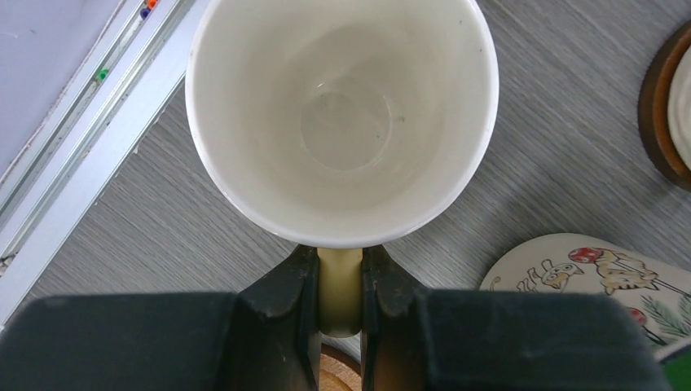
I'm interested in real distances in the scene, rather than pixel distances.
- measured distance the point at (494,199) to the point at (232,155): 6.3 inches.
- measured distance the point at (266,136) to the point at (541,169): 6.4 inches.
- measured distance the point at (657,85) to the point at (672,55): 0.6 inches.
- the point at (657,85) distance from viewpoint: 7.3 inches.
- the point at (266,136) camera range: 5.1 inches.
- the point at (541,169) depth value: 8.0 inches.
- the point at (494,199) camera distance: 8.2 inches.
